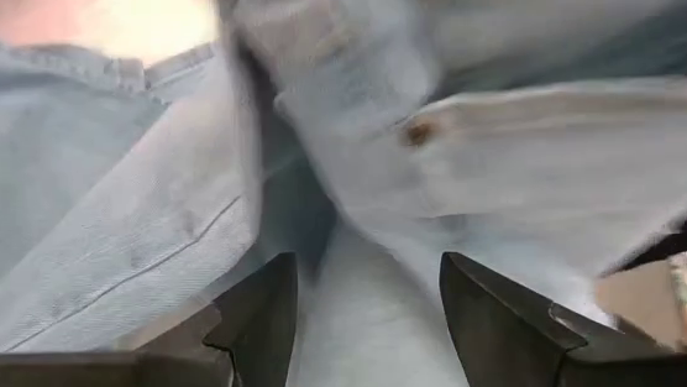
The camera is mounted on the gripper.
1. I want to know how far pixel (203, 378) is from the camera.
approximately 0.047 m
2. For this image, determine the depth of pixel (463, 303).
approximately 0.090 m
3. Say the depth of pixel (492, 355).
approximately 0.079 m
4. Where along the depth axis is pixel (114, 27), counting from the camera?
approximately 0.291 m
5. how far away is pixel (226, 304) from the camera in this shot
approximately 0.073 m
